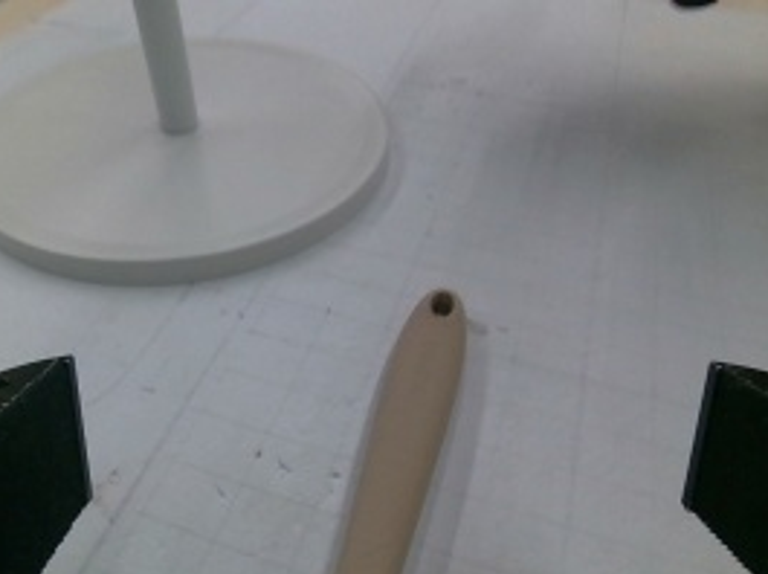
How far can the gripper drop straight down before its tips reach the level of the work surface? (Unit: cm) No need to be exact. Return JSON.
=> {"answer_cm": 8}
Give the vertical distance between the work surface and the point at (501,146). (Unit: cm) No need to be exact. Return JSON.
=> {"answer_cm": 0}
